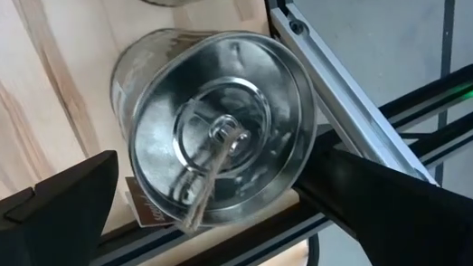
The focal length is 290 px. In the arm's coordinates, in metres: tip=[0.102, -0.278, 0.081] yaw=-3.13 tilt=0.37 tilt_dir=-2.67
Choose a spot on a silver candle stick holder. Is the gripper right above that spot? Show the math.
Silver candle stick holder: pixel (219, 126)
Going straight down, the gripper lands at: (202, 146)
Gap right in the picture ≈ 0.008 m
Gap up in the picture ≈ 0.009 m
Picture right, in the arm's axes = (cos(yaw), sin(yaw)) = (cos(-3.13), sin(-3.13)) = (-1.000, -0.012)
Picture up, in the arm's axes = (-sin(yaw), cos(yaw)) = (0.012, -1.000)
Move = gap right · picture right + gap up · picture up = 0.008 · (-1.000, -0.012) + 0.009 · (0.012, -1.000) = (-0.008, -0.009) m
New position = tip + move = (0.102, -0.278) + (-0.008, -0.009) = (0.094, -0.287) m
Length of the move = √((-0.008)² + (-0.009)²) = 0.012 m
Lined up (within 0.02 m)? 0.012 < 0.02, so yes
